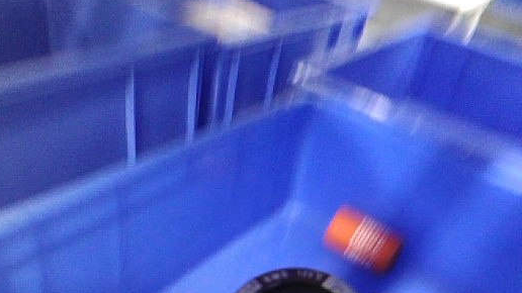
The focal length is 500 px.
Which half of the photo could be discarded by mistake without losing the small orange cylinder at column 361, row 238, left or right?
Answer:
Left
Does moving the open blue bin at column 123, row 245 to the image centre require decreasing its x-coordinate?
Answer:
No
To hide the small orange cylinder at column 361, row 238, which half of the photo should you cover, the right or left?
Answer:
Right
